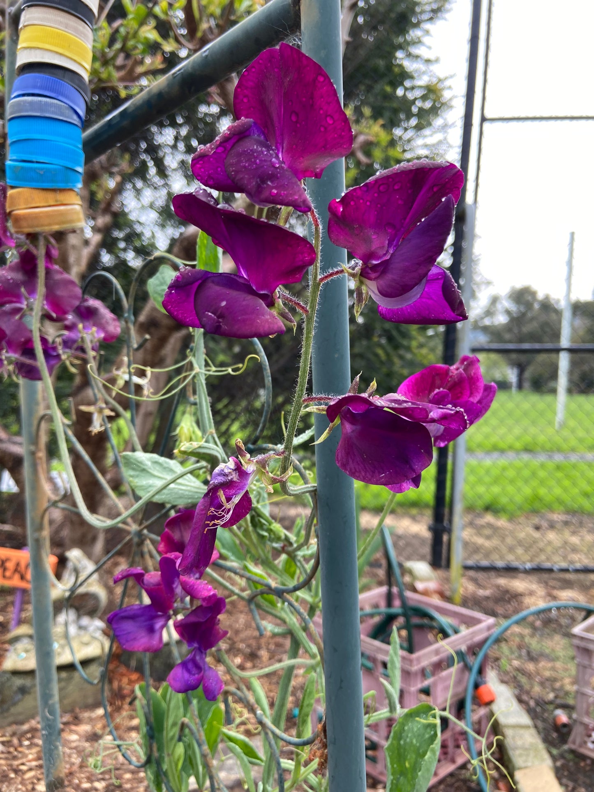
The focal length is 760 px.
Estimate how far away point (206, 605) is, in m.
0.30
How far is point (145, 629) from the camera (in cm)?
31.4
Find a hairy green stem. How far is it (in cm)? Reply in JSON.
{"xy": [304, 357], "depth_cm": 20.5}
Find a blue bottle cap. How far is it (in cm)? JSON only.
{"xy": [47, 153], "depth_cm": 32.4}
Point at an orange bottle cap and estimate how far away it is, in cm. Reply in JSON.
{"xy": [47, 219], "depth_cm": 33.0}
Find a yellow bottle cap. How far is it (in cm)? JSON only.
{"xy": [55, 43], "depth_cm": 32.4}
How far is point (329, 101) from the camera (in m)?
0.20
